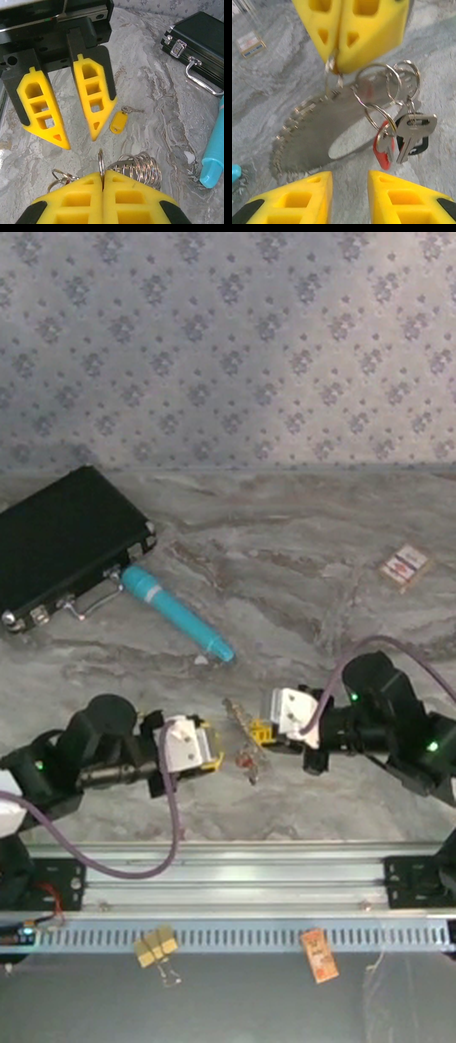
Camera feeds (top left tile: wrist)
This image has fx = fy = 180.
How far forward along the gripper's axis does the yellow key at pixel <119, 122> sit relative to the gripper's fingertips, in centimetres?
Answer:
~19.9 centimetres
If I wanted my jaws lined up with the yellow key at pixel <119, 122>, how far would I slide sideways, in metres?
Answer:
right: 0.030 metres
